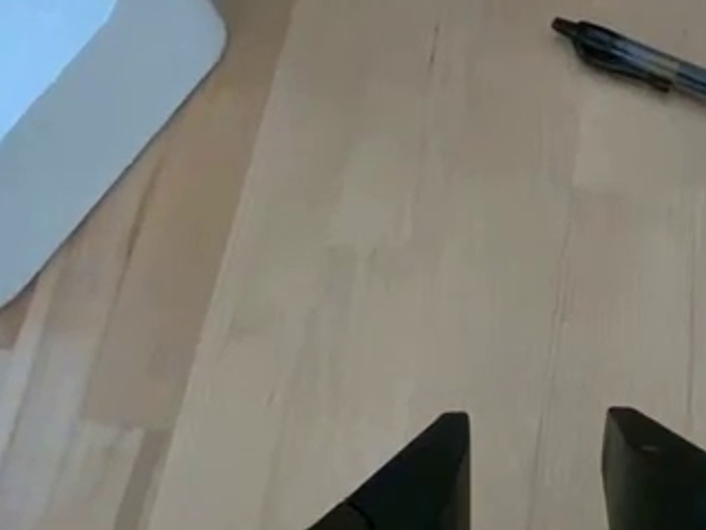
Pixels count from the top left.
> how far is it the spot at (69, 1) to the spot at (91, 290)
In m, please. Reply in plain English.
Straight-line distance, the spot at (69, 1) to the spot at (91, 290): 0.177 metres.
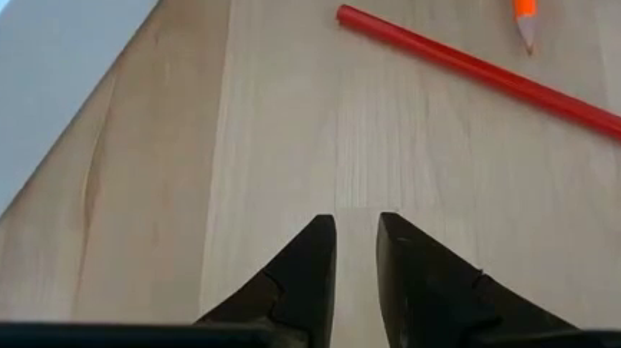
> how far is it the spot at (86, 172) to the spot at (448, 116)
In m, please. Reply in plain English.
Straight-line distance, the spot at (86, 172) to the spot at (448, 116): 0.141 metres.
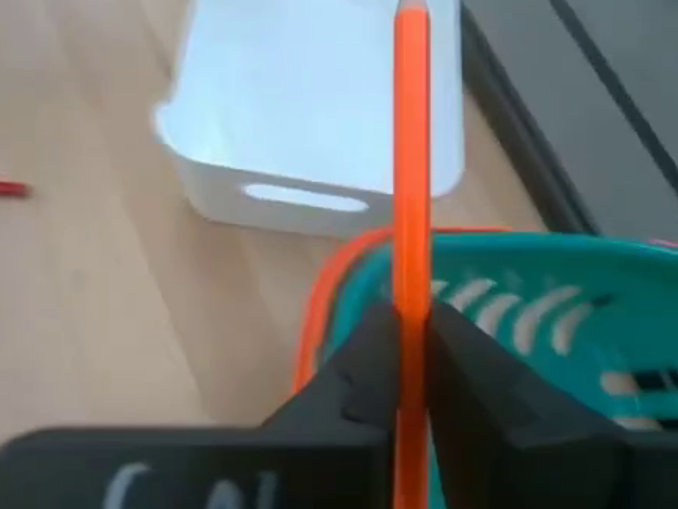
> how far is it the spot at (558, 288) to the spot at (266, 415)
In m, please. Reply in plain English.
Straight-line distance, the spot at (558, 288) to the spot at (266, 415): 0.163 metres.
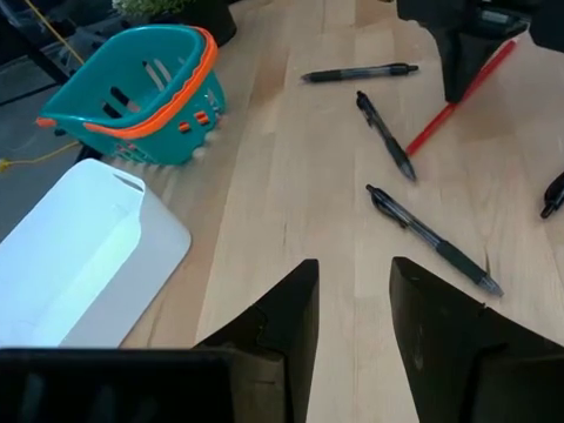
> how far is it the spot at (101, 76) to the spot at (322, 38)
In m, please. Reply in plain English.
Straight-line distance, the spot at (101, 76) to the spot at (322, 38): 0.317 metres.
